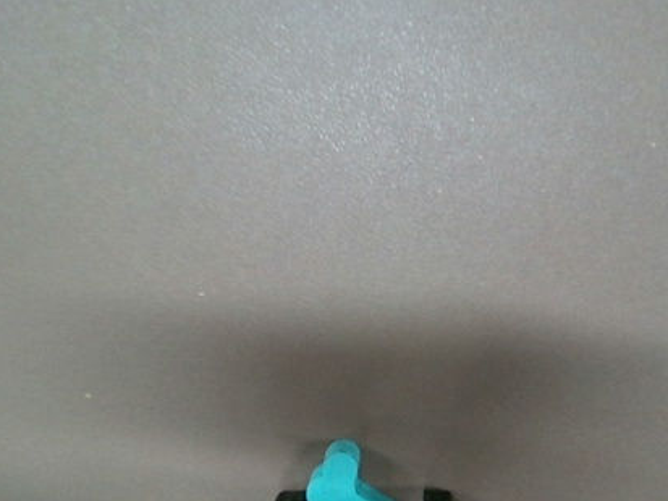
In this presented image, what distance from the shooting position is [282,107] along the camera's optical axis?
15.1 centimetres

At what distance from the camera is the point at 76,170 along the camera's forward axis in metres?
0.157

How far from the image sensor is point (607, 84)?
14.3 centimetres

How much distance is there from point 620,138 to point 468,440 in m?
0.082

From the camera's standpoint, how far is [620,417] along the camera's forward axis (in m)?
0.146

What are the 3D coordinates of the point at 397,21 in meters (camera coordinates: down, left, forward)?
(-0.053, -0.015, 0.148)

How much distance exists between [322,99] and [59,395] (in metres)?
0.097

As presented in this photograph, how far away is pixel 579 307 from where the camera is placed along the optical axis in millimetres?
146

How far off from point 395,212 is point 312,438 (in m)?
0.059

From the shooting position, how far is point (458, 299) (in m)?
0.149

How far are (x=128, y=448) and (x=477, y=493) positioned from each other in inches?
3.46

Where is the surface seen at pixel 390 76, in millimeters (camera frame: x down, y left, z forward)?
(-40, -14, 148)

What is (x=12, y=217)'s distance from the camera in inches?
6.26

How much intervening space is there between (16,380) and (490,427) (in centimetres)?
11.7

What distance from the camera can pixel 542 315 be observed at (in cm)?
14.7

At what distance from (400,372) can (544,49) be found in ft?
0.275

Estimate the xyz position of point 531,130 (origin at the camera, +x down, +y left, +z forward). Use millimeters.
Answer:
(-28, -47, 146)

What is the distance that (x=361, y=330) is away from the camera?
0.152 metres
